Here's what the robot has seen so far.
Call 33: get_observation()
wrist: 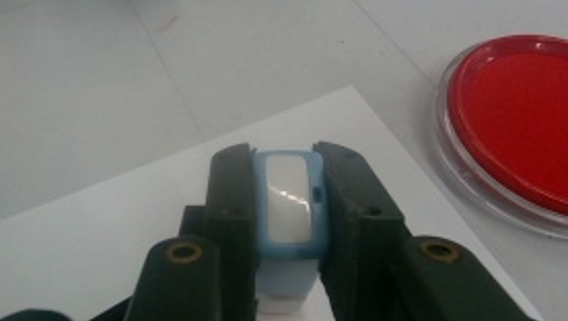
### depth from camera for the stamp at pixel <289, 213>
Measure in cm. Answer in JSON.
{"result_cm": 8.6}

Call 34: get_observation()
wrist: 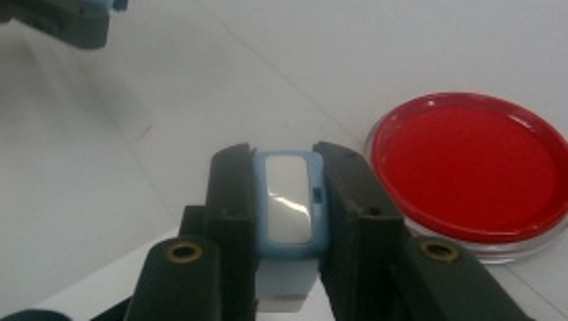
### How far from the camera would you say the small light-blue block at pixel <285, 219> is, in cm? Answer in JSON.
{"result_cm": 8.6}

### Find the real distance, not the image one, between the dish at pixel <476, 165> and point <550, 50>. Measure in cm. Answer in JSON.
{"result_cm": 10.6}

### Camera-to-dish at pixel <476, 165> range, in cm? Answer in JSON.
{"result_cm": 18.4}

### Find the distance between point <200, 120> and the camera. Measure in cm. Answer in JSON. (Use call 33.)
{"result_cm": 16.4}

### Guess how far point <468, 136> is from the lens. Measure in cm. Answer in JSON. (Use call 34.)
{"result_cm": 19.4}

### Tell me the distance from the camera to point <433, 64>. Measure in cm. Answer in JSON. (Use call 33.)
{"result_cm": 18.8}

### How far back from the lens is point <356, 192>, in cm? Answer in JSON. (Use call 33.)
{"result_cm": 8.1}

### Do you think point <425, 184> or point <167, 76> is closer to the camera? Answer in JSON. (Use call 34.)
{"result": "point <425, 184>"}

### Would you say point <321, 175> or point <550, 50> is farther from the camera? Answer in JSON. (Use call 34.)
{"result": "point <550, 50>"}

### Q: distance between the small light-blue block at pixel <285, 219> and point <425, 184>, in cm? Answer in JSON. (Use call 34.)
{"result_cm": 10.8}

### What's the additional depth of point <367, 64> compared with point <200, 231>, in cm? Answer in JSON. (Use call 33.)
{"result_cm": 10.7}

